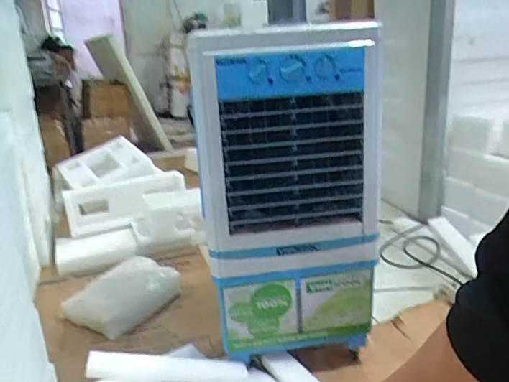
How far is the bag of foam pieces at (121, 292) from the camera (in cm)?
179.9
